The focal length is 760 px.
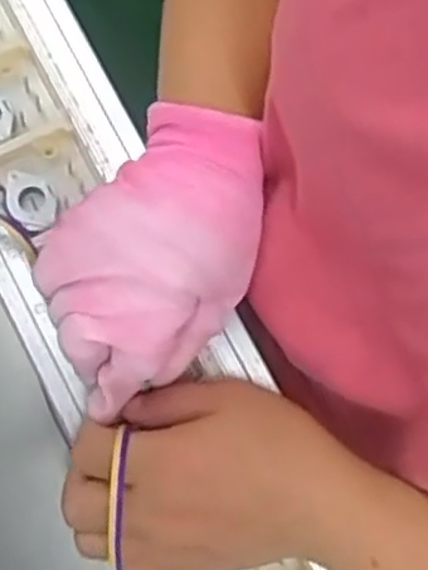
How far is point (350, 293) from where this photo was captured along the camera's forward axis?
0.316 metres

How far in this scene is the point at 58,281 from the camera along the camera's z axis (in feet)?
1.056

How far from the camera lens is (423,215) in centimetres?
24.6

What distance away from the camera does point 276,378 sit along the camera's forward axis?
388 millimetres

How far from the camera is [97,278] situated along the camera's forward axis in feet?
1.012

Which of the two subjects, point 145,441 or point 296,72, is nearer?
point 296,72

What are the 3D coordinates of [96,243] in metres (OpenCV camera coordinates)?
(-0.048, -0.017, 0.311)

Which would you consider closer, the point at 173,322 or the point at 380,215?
the point at 380,215

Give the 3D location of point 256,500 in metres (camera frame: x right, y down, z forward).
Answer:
(0.016, 0.084, 0.312)

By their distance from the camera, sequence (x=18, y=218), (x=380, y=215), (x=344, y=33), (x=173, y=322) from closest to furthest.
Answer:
(x=344, y=33), (x=380, y=215), (x=173, y=322), (x=18, y=218)

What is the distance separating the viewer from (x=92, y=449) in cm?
33.9

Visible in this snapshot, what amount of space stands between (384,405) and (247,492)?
2.70 inches

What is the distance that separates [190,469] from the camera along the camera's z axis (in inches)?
12.38

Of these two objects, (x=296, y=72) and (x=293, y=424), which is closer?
(x=296, y=72)

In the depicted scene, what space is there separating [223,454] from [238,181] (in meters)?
0.113

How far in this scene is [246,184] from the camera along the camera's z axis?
33.2 centimetres

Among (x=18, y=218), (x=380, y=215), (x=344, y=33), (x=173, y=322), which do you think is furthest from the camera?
(x=18, y=218)

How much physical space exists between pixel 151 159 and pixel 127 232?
4.3 centimetres

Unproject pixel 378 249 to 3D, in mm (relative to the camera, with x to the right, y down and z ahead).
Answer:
(58, -13, 275)

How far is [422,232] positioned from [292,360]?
141 mm

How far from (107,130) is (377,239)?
17.8 cm

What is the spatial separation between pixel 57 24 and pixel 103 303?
18.0 cm

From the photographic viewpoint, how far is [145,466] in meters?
0.318
